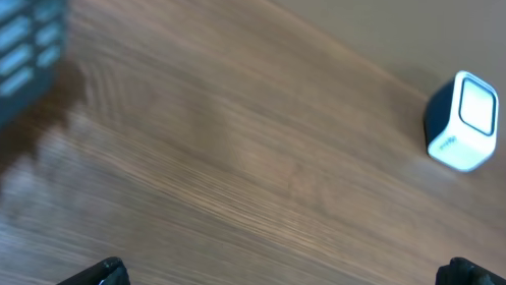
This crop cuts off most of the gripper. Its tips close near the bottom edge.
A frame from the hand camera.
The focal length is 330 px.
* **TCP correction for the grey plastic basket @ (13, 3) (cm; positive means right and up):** -16.1, 7.0
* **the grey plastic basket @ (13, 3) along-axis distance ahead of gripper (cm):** 14.1
